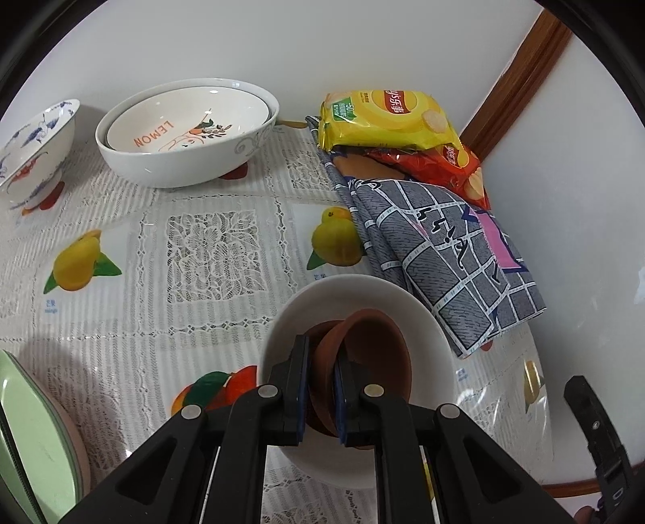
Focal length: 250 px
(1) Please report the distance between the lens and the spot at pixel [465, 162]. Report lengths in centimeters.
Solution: 29.5 cm.
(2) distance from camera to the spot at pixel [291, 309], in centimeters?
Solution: Its depth is about 12.7 cm.
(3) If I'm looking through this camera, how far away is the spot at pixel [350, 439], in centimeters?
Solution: Somewhere near 6.6 cm.
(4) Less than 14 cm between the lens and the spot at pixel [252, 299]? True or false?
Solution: False
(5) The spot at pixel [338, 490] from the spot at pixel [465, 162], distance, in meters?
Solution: Estimated: 0.421 m.
